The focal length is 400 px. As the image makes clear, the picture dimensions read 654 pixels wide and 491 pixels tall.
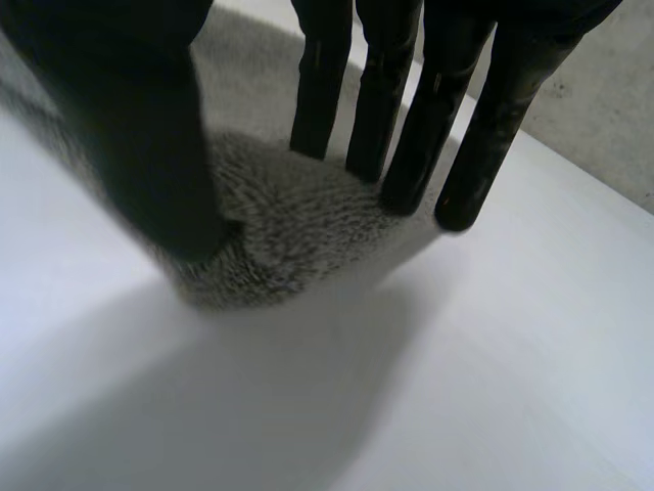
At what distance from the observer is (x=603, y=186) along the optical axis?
565 mm

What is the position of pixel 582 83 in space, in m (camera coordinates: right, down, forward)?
(0.369, -0.226, 0.567)

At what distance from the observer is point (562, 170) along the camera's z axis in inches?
21.93

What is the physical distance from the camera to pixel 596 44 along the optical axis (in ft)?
1.793

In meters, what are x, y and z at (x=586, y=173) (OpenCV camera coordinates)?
(0.385, -0.101, 0.585)

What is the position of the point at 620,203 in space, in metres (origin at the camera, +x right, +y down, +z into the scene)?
(0.407, -0.054, 0.546)

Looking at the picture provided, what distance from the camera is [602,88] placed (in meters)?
0.557

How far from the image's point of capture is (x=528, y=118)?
61.9cm

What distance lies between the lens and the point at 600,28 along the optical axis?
54.0 centimetres

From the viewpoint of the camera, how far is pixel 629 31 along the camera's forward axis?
523 mm

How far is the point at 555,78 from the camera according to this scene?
1.919 feet

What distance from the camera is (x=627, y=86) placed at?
0.540 m
